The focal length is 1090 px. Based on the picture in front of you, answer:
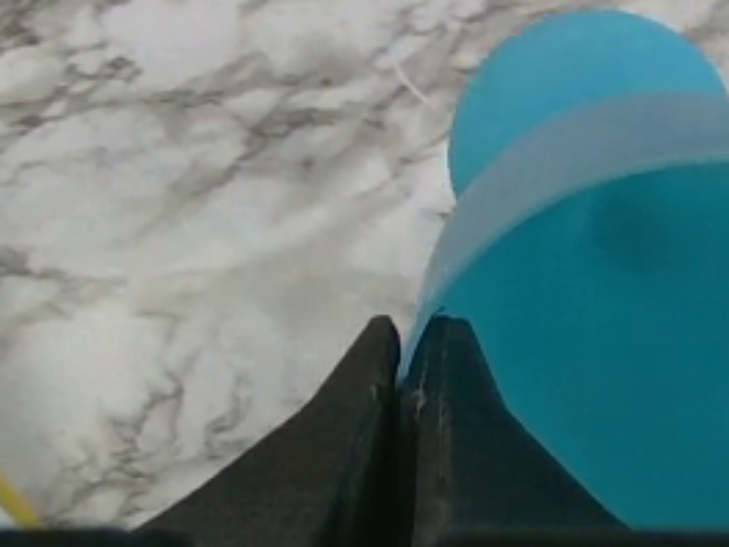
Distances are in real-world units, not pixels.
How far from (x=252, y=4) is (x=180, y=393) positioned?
0.165 m

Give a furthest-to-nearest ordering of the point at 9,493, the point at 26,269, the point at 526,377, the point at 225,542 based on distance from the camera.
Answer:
1. the point at 26,269
2. the point at 9,493
3. the point at 526,377
4. the point at 225,542

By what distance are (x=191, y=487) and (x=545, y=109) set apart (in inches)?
9.93

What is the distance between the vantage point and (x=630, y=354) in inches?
7.79

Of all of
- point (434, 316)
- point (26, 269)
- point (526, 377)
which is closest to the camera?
point (434, 316)

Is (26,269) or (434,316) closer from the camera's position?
(434,316)

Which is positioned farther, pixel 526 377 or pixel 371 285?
pixel 371 285

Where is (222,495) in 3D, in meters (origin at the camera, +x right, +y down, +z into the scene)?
(-0.011, 0.017, 0.087)

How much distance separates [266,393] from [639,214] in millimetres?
269

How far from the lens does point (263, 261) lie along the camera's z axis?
457 millimetres

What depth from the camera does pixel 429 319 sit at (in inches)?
5.38

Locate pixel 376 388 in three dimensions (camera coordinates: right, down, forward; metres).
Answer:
(0.002, 0.012, 0.114)

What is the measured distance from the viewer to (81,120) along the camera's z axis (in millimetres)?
450

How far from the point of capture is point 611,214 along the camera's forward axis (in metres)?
0.213

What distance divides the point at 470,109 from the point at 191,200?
7.89 inches

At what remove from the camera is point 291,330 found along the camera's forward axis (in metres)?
0.457

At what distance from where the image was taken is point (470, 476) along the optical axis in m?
0.089

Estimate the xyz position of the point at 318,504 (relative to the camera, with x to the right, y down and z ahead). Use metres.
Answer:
(-0.003, 0.017, 0.085)

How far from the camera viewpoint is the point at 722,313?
19.4 cm

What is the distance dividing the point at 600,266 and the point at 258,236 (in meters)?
0.263

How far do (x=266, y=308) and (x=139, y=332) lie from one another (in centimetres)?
5.2

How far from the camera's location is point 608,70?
263mm

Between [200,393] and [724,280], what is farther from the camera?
[200,393]
